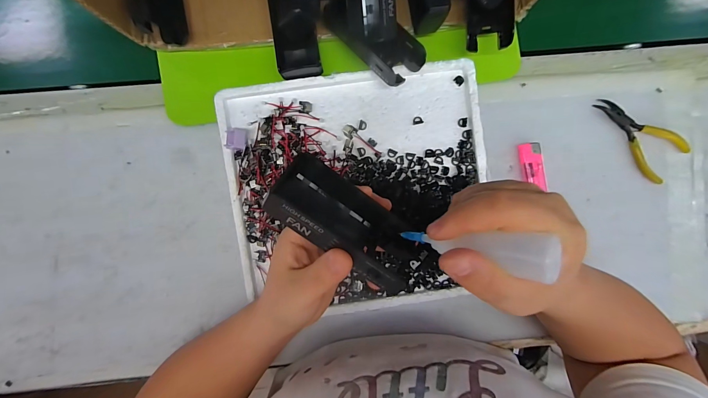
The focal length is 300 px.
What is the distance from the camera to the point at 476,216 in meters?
0.16

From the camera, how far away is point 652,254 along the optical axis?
0.35m

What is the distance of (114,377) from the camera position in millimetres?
345

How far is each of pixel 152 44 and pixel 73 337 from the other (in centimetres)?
33.8

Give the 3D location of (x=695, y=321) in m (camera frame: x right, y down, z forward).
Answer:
(0.407, 0.146, 0.357)

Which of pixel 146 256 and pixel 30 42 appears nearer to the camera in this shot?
pixel 146 256

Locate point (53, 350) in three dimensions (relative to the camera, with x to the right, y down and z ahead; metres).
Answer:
(-0.343, 0.173, 0.342)

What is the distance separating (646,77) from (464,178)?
0.25m

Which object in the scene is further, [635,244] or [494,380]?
[635,244]

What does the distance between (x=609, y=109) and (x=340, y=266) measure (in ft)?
1.20

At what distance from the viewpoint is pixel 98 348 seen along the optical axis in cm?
34.2

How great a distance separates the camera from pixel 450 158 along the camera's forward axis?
0.33 m

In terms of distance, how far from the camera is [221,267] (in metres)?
0.34

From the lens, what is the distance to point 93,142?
33.6 cm

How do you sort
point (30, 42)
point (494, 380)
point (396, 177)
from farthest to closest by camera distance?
point (30, 42), point (396, 177), point (494, 380)

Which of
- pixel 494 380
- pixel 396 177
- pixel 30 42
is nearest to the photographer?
pixel 494 380

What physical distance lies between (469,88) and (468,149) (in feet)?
0.21

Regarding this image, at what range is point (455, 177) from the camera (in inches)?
12.79

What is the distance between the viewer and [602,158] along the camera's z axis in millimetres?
346

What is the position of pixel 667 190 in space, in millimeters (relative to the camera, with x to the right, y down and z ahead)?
(364, -10, 348)

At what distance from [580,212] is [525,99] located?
0.480 feet

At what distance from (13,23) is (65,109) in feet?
4.34
